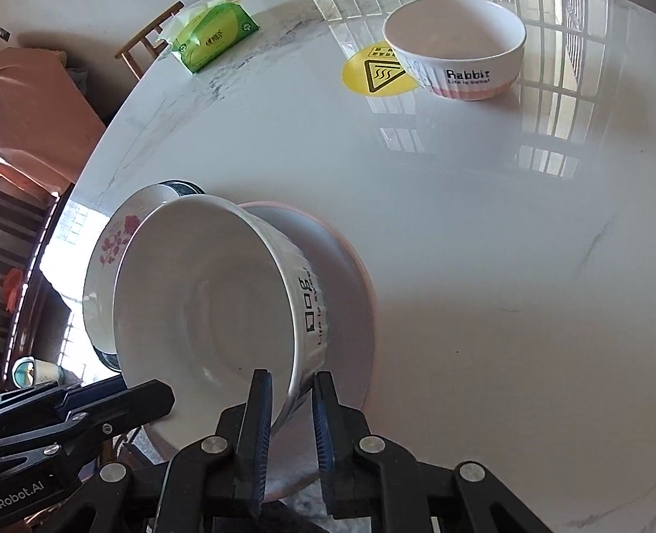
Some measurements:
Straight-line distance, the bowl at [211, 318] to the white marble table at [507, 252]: 18.3 cm.
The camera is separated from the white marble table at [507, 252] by 18.6 cm.
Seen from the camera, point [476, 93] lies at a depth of 20.2 cm.
